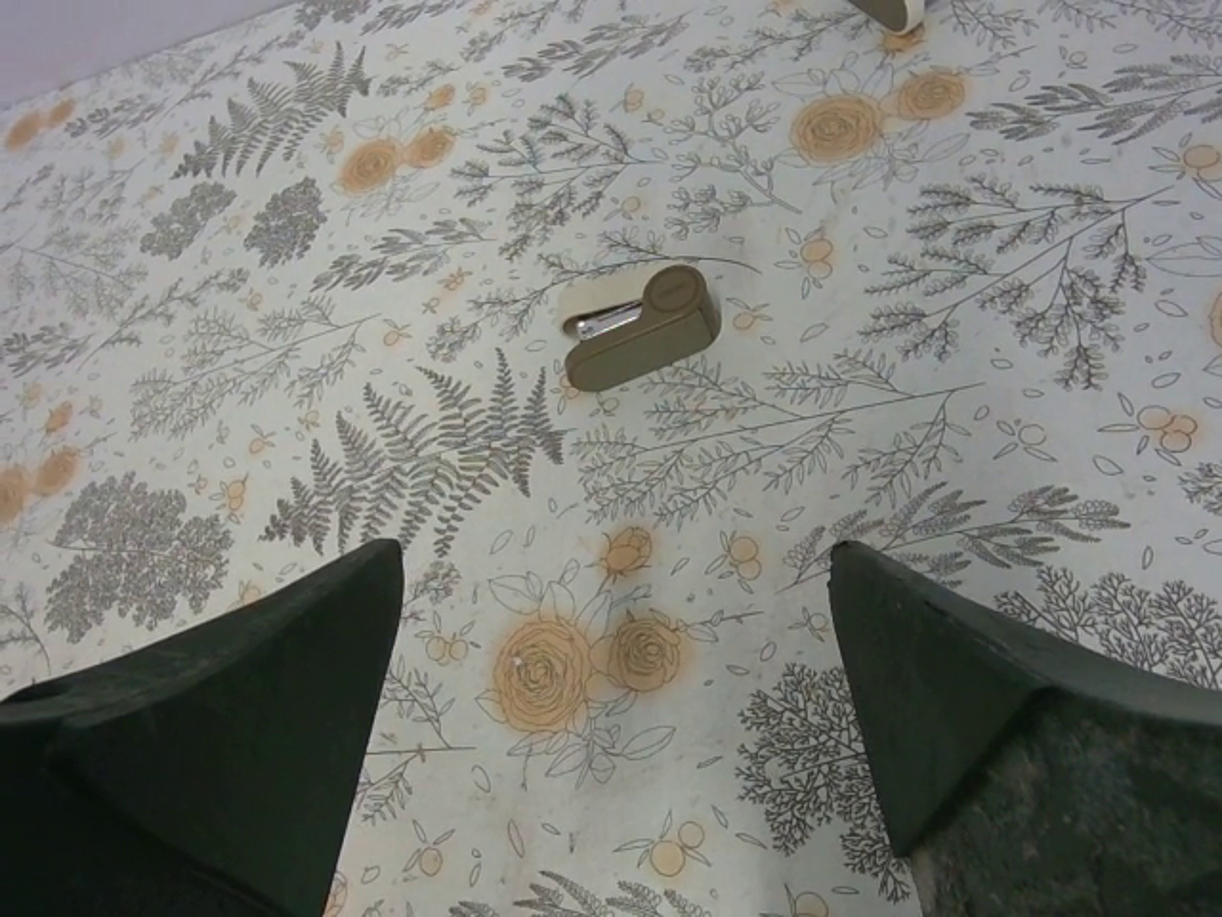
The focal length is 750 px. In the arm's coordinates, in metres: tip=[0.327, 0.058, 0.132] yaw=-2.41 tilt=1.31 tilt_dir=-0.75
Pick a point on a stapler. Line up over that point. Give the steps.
Stapler: at (638, 319)
Spot straight below the gripper: (742, 661)
Offset right in the picture: about -0.026 m
Offset up in the picture: about 0.128 m
Picture right, in the arm's axes = (cos(yaw), sin(yaw)) = (cos(-2.41), sin(-2.41)) = (-0.744, -0.668)
Picture up, in the arm's axes = (-sin(yaw), cos(yaw)) = (0.668, -0.744)
Move = offset right * picture right + offset up * picture up = -0.026 * (-0.744, -0.668) + 0.128 * (0.668, -0.744) = (0.105, -0.078) m
Target = tip + move = (0.327, 0.058) + (0.105, -0.078) = (0.432, -0.020) m
Length of the move = sqrt(0.105^2 + (-0.078)^2) = 0.131 m
Lined up before the move (within 0.02 m)? 0.131 >= 0.02, so no
